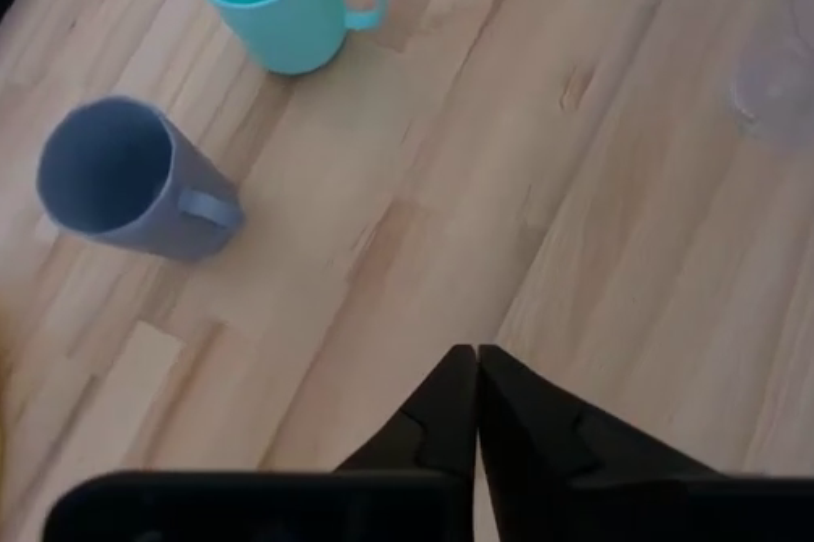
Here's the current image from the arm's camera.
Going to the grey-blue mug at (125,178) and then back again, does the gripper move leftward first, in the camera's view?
Yes

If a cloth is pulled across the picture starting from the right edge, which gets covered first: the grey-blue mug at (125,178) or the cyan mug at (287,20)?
The cyan mug

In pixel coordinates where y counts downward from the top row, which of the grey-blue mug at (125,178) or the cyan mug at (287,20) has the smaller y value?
The cyan mug

